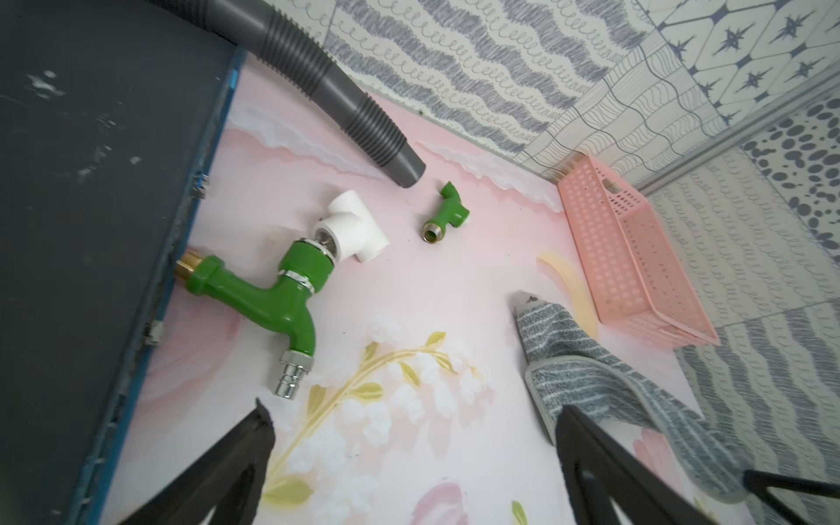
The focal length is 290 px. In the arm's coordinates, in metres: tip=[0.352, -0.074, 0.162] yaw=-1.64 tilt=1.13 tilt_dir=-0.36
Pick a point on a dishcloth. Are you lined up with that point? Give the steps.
Dishcloth: pixel (591, 372)
Spot straight below the gripper: (300, 445)
Offset right in the picture ≈ 0.305 m
Offset up in the picture ≈ 0.070 m
Picture right, in the arm's axes = (cos(yaw), sin(yaw)) = (cos(-1.64), sin(-1.64)) = (-0.069, -0.998)
Picture up, in the arm's axes = (-sin(yaw), cos(yaw)) = (0.998, -0.069)
Move = offset right · picture right + offset up · picture up = 0.305 · (-0.069, -0.998) + 0.070 · (0.998, -0.069) = (0.049, -0.309) m
New position = tip + move = (0.352, -0.074) + (0.049, -0.309) = (0.401, -0.383) m
Length of the move = √(0.049² + (-0.309)²) = 0.313 m
Lined up (within 0.02 m)? 0.313 ≥ 0.02, so no
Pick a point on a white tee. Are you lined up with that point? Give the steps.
White tee: pixel (352, 229)
Spot straight below the gripper: (300, 445)
Offset right in the picture ≈ 0.005 m
Offset up in the picture ≈ 0.155 m
Picture right, in the arm's axes = (cos(yaw), sin(yaw)) = (cos(-1.64), sin(-1.64)) = (-0.069, -0.998)
Picture up, in the arm's axes = (-sin(yaw), cos(yaw)) = (0.998, -0.069)
Move = offset right · picture right + offset up · picture up = 0.005 · (-0.069, -0.998) + 0.155 · (0.998, -0.069) = (0.154, -0.016) m
New position = tip + move = (0.352, -0.074) + (0.154, -0.016) = (0.506, -0.090) m
Length of the move = √(0.154² + (-0.016)²) = 0.155 m
Lined up (within 0.02 m)? 0.155 ≥ 0.02, so no
